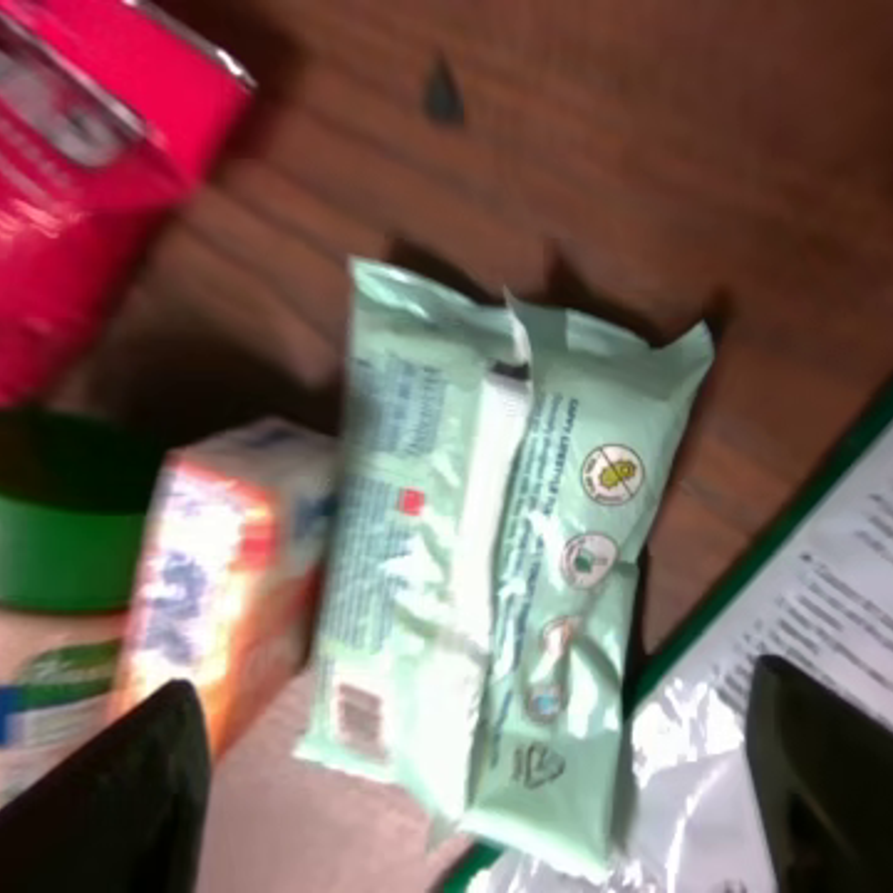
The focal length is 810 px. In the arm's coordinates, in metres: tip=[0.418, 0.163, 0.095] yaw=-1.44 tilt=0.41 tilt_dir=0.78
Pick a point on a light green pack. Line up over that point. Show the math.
Light green pack: at (502, 584)
Spot straight below the gripper: (557, 565)
Error right in the picture ≈ -0.013 m
Error up in the picture ≈ -0.005 m
Picture right, in the arm's axes = (cos(yaw), sin(yaw)) = (cos(-1.44), sin(-1.44)) = (0.130, -0.991)
Picture up, in the arm's axes = (-sin(yaw), cos(yaw)) = (0.991, 0.130)
Move = error right × picture right + error up × picture up = -0.013 × (0.130, -0.991) + (-0.005) × (0.991, 0.130) = (-0.007, 0.012) m
Target = tip + move = (0.418, 0.163) + (-0.007, 0.012) = (0.411, 0.175) m
Distance to move = √((-0.007)² + 0.012²) = 0.014 m
Already lined up (within 0.02 m)? 0.014 < 0.02, so yes
